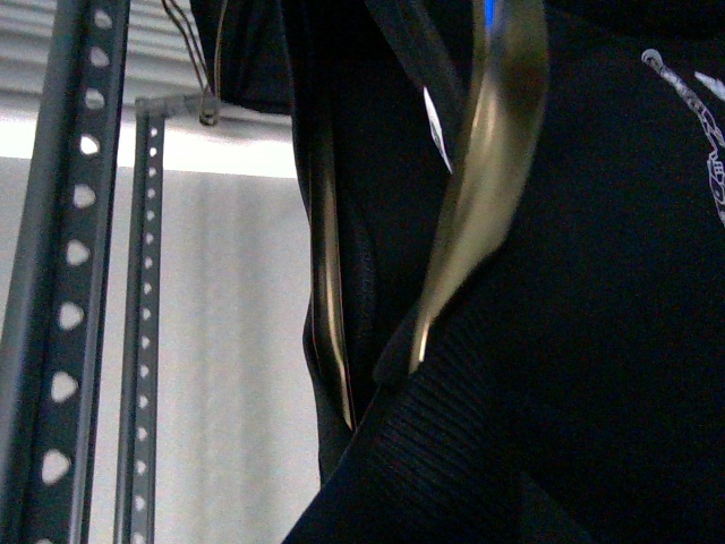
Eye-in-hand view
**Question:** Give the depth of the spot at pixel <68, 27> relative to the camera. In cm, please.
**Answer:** roughly 40 cm

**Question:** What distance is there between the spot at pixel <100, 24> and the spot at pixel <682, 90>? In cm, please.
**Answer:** roughly 48 cm

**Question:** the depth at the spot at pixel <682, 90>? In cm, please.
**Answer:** roughly 26 cm

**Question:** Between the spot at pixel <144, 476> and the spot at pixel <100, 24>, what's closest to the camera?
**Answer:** the spot at pixel <100, 24>

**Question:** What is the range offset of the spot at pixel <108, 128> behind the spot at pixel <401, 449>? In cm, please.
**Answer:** roughly 33 cm

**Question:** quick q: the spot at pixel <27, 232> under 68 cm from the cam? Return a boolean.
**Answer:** true

